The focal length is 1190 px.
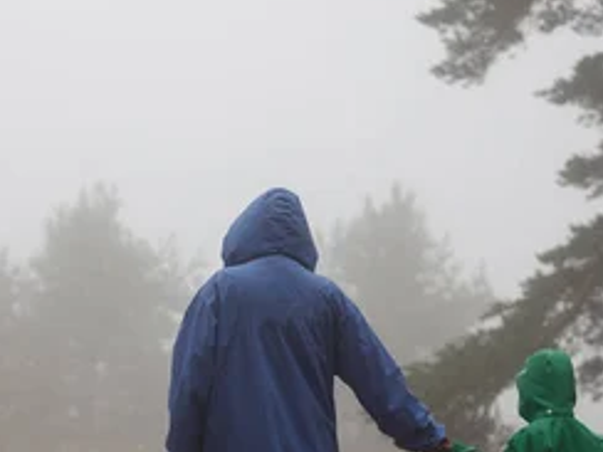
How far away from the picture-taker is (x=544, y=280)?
1478 cm

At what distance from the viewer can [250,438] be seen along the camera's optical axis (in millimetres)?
5166

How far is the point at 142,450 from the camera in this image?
41.8m

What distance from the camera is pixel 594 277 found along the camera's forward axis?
1484cm

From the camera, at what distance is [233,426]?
5191 mm

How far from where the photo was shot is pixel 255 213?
18.7 feet

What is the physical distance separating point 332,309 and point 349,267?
41.6m

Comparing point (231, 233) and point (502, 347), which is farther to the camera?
point (502, 347)

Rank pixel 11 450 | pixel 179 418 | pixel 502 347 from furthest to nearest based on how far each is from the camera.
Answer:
1. pixel 11 450
2. pixel 502 347
3. pixel 179 418

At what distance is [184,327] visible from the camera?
535 cm

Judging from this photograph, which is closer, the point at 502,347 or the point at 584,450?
the point at 584,450

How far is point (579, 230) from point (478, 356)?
2130mm

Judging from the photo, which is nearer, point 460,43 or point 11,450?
point 460,43

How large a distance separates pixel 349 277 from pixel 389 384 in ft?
136

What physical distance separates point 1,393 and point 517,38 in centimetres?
2729

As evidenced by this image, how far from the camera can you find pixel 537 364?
245 inches

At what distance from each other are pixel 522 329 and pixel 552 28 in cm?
417

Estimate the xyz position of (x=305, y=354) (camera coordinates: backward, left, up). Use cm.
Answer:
(-538, -2, -58)

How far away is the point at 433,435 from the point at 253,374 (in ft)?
2.95

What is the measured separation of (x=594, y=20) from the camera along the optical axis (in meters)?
15.9

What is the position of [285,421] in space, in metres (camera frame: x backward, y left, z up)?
(-5.24, 0.07, -0.86)

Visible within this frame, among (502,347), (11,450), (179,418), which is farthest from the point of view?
(11,450)

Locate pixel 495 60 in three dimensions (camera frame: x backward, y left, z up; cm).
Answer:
(-1593, -251, 215)
